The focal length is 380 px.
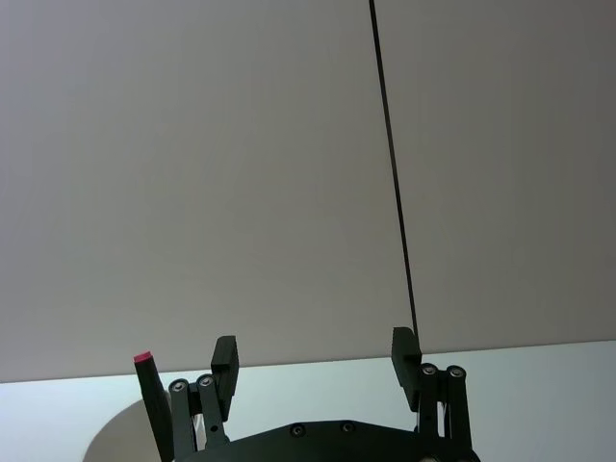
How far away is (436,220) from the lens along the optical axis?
371 millimetres

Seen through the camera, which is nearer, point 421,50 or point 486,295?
point 421,50

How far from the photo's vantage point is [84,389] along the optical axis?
1.721ft

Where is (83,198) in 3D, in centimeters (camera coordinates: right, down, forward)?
(-24.9, -3.7, 42.3)

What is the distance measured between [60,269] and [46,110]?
206mm

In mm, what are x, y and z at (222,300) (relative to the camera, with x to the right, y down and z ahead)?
(-100, 85, 464)

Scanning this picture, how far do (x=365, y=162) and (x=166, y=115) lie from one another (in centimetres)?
19.5

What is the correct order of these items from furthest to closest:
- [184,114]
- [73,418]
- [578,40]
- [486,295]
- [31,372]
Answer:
[31,372]
[73,418]
[486,295]
[184,114]
[578,40]

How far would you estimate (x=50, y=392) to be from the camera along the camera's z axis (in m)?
0.53

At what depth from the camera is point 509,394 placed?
37.7 centimetres

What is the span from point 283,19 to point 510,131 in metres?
0.21

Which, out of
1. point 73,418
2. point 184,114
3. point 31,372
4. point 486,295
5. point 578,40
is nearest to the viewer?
point 578,40

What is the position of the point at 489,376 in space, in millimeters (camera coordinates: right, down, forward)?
(195, 154, 397)

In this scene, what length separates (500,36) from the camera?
0.29 meters

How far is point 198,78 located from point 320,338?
32.0 centimetres

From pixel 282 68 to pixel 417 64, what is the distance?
113 millimetres

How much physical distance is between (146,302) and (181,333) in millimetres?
61

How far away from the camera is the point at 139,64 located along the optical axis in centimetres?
34.3

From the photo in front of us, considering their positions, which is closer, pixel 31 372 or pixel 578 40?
pixel 578 40

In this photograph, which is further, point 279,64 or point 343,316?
point 343,316

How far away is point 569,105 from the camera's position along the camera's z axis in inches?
12.02

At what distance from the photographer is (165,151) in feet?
1.25

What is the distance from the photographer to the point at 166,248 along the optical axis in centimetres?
43.9
